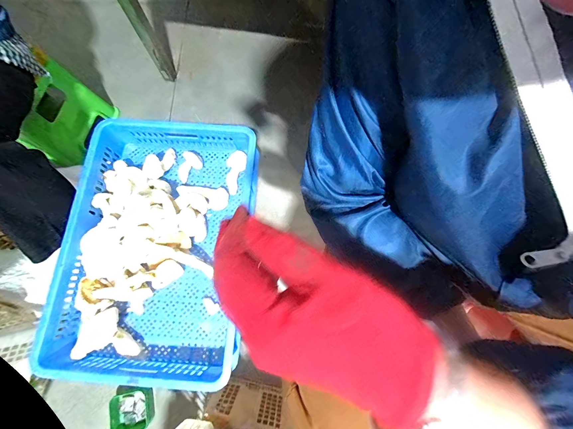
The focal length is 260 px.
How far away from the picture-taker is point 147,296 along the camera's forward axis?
634mm

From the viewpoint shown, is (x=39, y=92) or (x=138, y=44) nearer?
(x=39, y=92)

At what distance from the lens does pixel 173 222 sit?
2.068 ft

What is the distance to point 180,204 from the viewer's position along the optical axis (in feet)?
2.193

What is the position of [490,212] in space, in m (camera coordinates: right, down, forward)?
(0.148, -0.002, 0.188)

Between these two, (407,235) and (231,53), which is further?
(231,53)

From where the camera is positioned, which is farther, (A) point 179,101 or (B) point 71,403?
(A) point 179,101

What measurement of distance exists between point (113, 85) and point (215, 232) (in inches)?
34.50

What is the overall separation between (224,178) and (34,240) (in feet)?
1.434

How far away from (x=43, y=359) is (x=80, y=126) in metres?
0.707

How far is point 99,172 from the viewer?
66.4 cm

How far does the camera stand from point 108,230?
0.615 m

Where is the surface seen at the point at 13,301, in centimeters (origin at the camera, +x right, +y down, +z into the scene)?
(-69.6, 22.3, 66.3)

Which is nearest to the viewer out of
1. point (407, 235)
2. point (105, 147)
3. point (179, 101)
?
point (407, 235)

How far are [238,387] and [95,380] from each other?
0.344 m

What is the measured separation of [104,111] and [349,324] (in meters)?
1.121

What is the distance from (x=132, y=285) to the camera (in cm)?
59.7

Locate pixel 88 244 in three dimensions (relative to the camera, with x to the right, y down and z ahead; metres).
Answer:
(-0.465, 0.070, 0.611)

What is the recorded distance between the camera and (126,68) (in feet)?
3.550

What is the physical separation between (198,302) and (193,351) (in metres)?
0.110

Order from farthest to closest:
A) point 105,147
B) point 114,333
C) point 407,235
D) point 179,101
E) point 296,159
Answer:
point 179,101 > point 296,159 > point 105,147 > point 114,333 > point 407,235

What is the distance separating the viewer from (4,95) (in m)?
0.601

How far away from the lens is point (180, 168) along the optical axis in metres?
0.720
